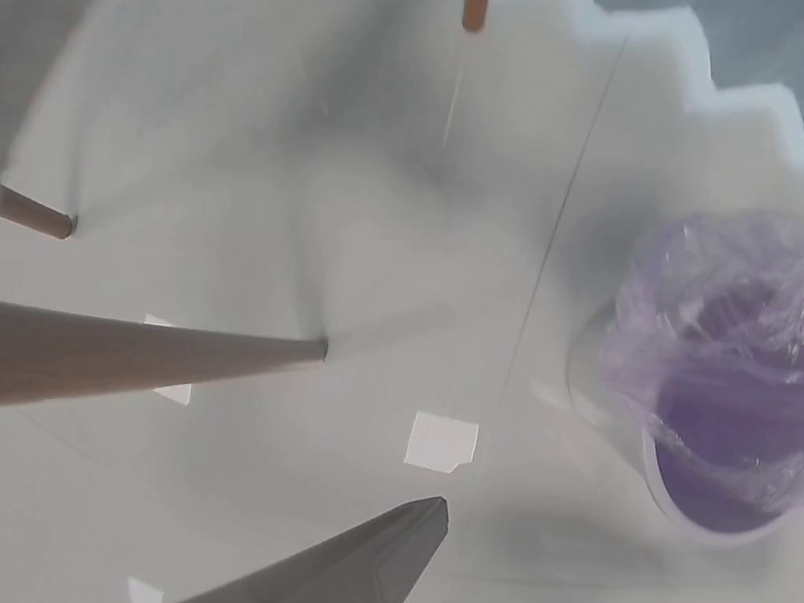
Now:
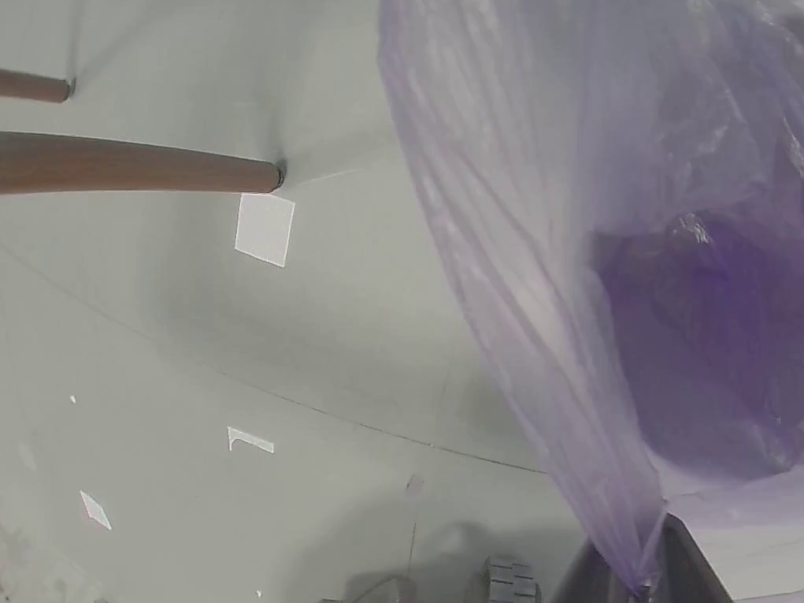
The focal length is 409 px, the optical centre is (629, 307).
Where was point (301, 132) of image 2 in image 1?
[342, 314]
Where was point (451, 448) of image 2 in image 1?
[474, 575]
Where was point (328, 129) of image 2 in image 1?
[368, 315]
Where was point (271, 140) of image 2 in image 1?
[313, 321]
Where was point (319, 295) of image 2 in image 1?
[357, 453]
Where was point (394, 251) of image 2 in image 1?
[427, 414]
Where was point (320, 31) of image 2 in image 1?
[358, 230]
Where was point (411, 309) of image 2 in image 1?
[441, 460]
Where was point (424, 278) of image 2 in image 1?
[452, 435]
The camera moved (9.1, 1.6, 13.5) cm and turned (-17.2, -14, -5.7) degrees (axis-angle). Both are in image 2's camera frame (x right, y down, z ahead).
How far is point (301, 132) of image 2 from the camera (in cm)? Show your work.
In image 1: (342, 314)
Lens distortion: too large to triangulate
Depth by eye ≈ 27.9 cm
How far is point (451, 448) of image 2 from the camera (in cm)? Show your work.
In image 1: (474, 575)
Lens distortion: too large to triangulate
Depth by eye ≈ 39.2 cm
